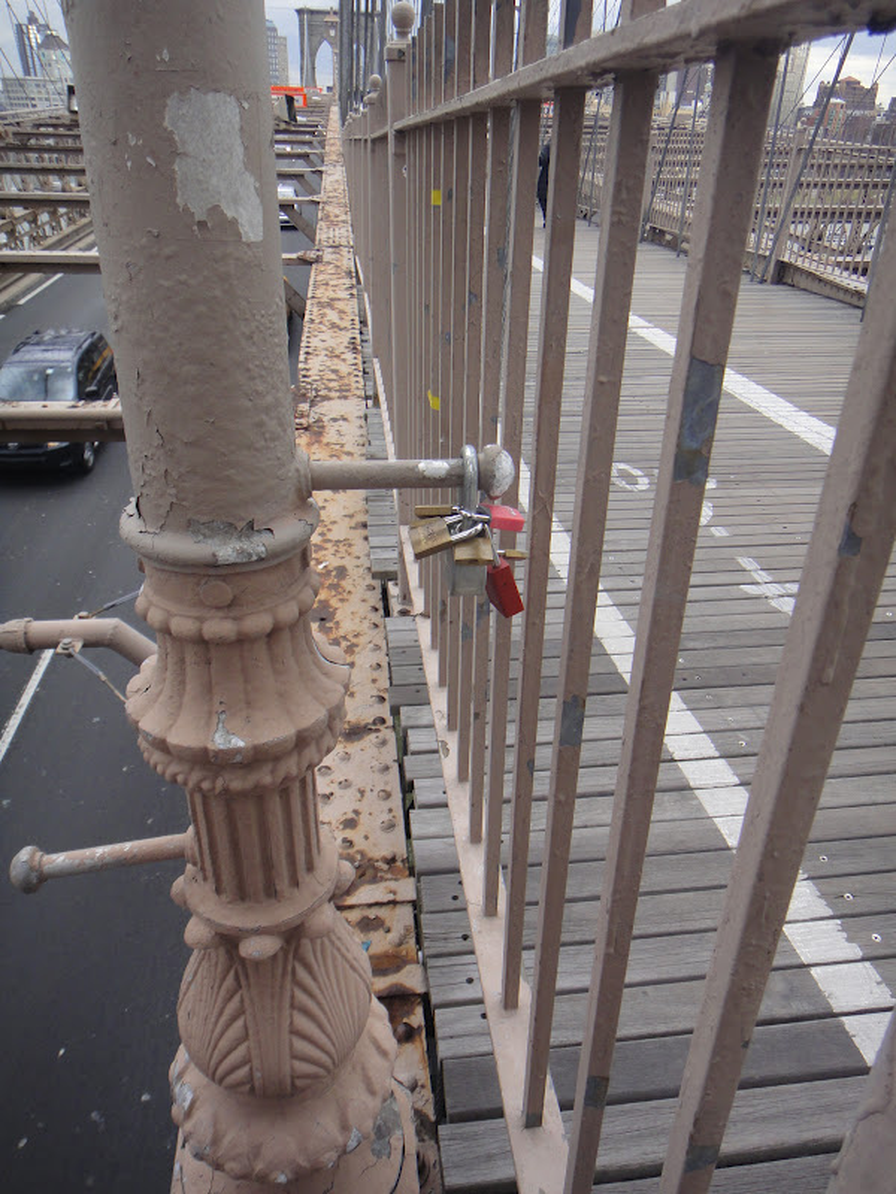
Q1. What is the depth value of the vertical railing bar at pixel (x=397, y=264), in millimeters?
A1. I'd estimate 2165mm.

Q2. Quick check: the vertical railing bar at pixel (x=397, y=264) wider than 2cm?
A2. Yes.

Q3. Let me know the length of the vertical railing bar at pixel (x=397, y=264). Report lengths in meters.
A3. Roughly 1.150m at its longest.

